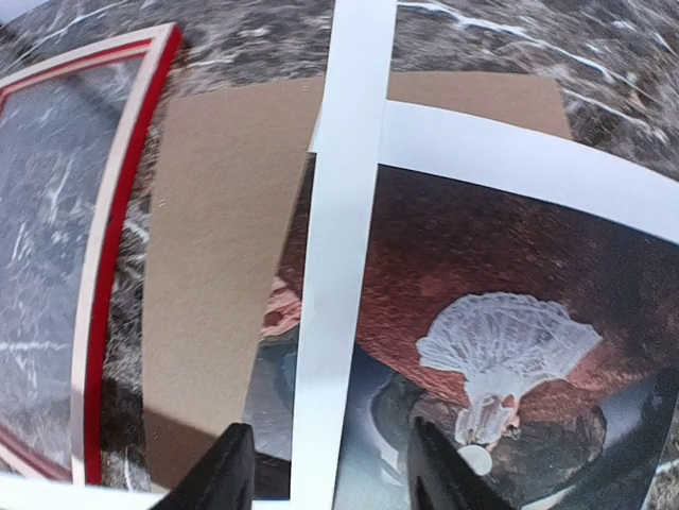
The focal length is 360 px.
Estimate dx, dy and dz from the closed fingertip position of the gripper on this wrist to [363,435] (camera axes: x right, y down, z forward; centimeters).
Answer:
(2.0, 5.4, 10.4)

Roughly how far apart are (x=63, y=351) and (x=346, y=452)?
24.4 centimetres

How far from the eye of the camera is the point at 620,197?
7.53 inches

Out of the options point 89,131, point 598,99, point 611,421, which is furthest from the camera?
point 89,131

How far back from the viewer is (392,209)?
21.8cm

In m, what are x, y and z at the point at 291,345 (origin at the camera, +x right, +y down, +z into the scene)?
(-0.023, 0.054, 0.213)

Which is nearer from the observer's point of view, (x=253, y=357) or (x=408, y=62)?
(x=253, y=357)

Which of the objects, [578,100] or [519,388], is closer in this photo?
[519,388]

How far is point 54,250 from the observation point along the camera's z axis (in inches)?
10.36

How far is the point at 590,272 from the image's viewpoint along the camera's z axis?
19.0cm

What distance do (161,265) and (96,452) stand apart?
166 mm

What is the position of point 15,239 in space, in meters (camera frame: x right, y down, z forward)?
(-0.324, -0.017, 0.277)

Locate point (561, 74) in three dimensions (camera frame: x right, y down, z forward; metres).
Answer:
(0.180, -0.141, 0.219)

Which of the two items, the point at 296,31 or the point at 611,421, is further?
the point at 296,31

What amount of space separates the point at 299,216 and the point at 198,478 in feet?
0.58

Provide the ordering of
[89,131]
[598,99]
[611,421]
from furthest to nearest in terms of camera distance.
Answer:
[89,131]
[598,99]
[611,421]

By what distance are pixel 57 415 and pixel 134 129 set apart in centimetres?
25.5

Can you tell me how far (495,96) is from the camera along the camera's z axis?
22.0 cm

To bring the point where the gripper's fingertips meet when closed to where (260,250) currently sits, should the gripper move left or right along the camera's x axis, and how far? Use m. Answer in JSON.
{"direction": "left", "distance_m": 0.044}

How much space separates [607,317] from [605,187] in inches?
3.39

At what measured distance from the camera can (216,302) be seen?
0.740 feet

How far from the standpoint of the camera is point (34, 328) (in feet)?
0.83

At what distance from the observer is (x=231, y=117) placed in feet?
0.81

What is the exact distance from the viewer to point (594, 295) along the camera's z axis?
0.613 ft

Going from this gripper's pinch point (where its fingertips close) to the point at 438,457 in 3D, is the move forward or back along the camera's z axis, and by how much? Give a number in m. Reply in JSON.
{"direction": "back", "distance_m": 0.018}

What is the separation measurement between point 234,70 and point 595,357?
0.33 m

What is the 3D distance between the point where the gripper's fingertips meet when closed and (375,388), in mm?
114
